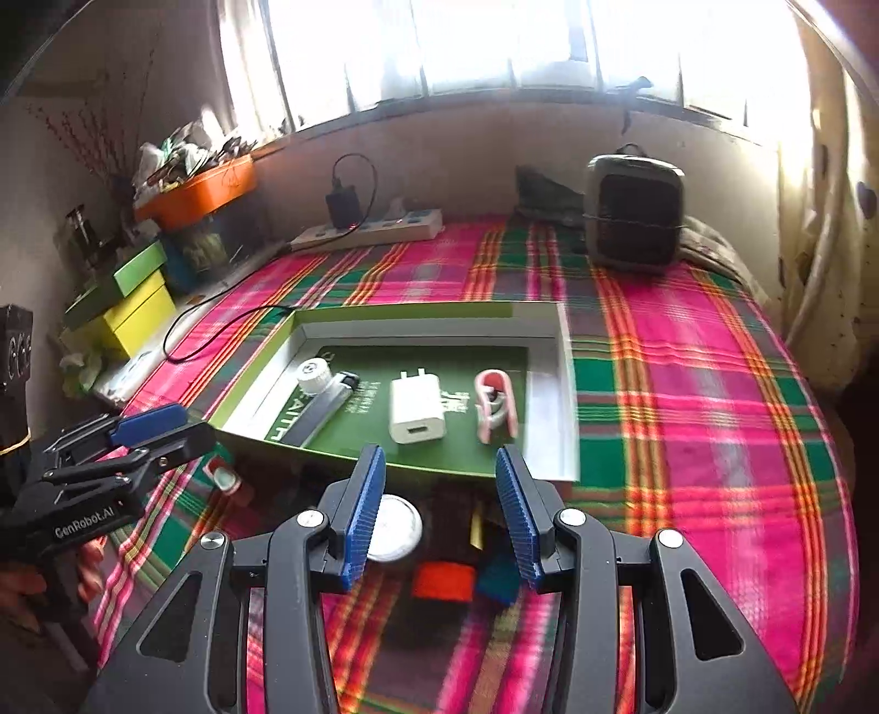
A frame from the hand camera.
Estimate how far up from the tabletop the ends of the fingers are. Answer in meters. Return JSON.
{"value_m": 0.064}
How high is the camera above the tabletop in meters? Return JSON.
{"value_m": 0.178}
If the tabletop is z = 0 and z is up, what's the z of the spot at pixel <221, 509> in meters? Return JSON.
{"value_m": 0.000}
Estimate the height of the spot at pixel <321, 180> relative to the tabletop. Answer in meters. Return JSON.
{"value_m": 0.105}
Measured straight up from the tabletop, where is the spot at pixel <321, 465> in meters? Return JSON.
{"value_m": 0.027}
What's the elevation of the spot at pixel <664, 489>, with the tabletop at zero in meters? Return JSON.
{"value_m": 0.000}
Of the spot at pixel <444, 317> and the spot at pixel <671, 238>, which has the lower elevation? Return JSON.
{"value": "spot at pixel <444, 317>"}
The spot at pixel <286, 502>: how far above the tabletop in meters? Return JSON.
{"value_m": 0.025}
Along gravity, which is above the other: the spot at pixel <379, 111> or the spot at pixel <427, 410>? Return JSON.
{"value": "spot at pixel <379, 111>"}
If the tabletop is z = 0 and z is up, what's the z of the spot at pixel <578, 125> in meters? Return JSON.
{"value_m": 0.158}
